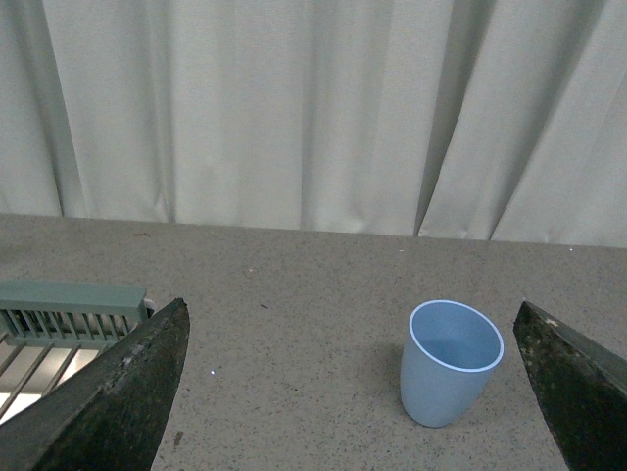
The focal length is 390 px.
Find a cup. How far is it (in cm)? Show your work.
Location: (454, 348)
Edge pixels: (408, 414), (473, 309)
Size in the image = sqrt((473 - 408)^2 + (414 - 309)^2) = 123 px
True size ≈ 11.6 cm
Depth = focal length * true size / size in the image = 390 * 11.6 / 123 = 36.8 cm
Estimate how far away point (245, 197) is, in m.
0.609
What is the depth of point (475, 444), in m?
0.361
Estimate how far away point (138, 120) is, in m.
0.552
